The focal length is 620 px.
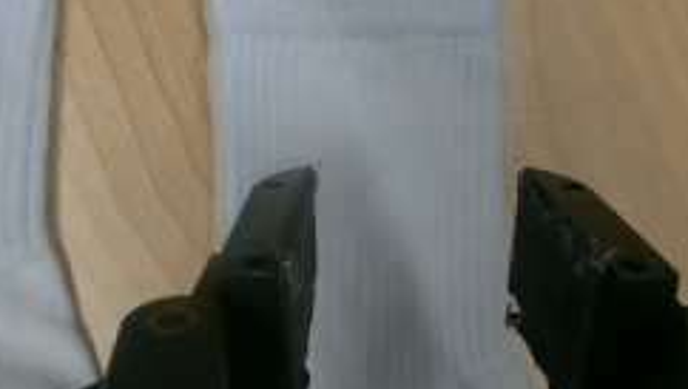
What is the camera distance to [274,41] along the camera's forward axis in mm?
146

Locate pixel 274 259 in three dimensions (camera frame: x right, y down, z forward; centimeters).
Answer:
(-0.9, 0.8, 7.8)

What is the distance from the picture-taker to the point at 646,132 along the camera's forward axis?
160mm

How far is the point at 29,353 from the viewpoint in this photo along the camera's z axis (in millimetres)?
135

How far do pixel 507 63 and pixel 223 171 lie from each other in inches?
2.98

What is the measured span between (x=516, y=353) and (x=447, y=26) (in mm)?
83

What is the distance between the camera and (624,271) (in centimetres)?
7.3

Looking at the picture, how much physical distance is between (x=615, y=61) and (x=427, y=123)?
5.3cm

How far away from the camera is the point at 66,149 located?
5.57 inches

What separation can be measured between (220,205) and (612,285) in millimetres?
95

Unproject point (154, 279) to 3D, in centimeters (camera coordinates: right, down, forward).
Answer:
(-4.4, 2.0, 14.3)

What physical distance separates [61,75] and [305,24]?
5.8cm

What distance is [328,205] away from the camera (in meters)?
0.148

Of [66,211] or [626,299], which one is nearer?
[626,299]

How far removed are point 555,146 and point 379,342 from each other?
67 mm

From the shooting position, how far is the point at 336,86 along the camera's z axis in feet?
0.488

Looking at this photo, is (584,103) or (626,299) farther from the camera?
(584,103)

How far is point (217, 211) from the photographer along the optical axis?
0.474ft

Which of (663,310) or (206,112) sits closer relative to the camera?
(663,310)

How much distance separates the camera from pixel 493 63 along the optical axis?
0.155 meters

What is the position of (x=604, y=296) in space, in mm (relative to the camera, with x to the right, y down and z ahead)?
(31, 12, 74)
